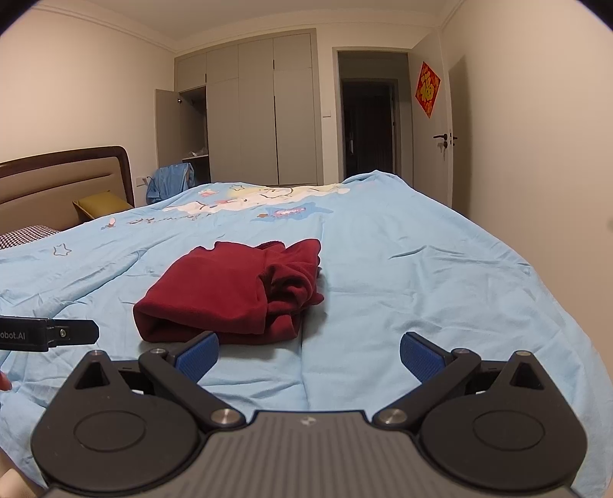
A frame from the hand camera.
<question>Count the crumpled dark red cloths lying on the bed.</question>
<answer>One</answer>
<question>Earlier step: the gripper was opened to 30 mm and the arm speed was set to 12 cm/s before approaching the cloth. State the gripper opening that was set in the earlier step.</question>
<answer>30 mm</answer>
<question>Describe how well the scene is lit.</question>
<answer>The room is evenly and fairly brightly lit, though the area beyond the doorway is dark.</answer>
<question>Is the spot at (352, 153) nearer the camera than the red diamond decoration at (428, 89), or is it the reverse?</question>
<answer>The red diamond decoration at (428, 89), it seems.</answer>
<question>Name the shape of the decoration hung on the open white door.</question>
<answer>It is diamond-shaped.</answer>
